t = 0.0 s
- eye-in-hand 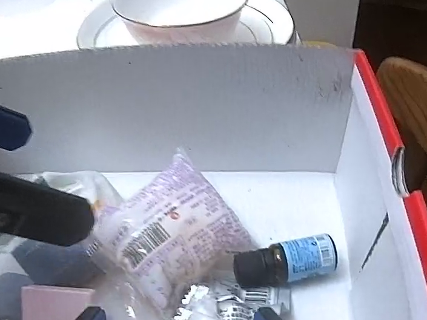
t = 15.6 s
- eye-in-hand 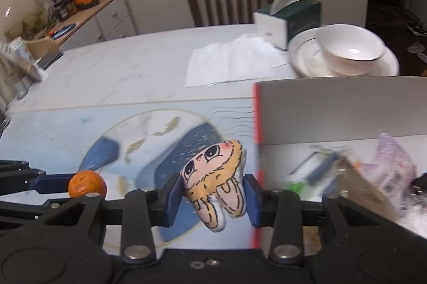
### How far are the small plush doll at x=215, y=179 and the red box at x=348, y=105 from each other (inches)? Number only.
8.9

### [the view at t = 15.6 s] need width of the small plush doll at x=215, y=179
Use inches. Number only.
1.3

